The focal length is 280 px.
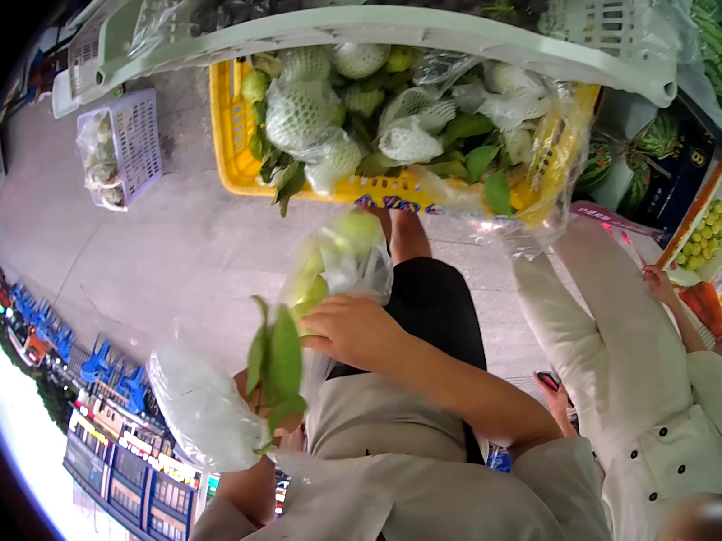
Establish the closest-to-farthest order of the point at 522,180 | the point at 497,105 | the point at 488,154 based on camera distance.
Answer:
the point at 497,105
the point at 488,154
the point at 522,180

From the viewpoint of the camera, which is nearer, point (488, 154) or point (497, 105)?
point (497, 105)

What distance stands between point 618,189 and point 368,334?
676 mm

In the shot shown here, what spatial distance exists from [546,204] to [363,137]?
352 mm

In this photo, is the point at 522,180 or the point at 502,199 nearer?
the point at 502,199

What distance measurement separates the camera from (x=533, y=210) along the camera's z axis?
400 millimetres

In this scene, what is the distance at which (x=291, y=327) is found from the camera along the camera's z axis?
19.5cm

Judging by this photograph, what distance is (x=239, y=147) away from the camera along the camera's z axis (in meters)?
0.460

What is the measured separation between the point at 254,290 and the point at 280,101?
132.7cm

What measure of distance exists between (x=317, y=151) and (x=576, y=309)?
708mm

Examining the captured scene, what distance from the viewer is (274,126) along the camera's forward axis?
347 mm

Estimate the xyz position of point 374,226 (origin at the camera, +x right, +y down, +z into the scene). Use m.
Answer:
(0.020, -0.068, 0.431)

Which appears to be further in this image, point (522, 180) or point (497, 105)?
point (522, 180)

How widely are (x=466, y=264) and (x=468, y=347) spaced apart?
0.840 m

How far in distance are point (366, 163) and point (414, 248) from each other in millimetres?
362

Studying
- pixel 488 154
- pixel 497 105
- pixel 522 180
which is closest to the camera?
pixel 497 105

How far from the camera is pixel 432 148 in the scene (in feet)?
1.371

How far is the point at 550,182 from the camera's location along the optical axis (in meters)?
0.377

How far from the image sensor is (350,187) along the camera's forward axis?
0.476 meters

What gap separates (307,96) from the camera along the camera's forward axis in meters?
0.335

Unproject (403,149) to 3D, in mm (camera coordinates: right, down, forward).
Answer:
(63, -193, 410)

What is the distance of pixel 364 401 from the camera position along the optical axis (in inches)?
16.43

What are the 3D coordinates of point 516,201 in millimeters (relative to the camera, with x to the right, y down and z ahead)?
(294, -134, 461)
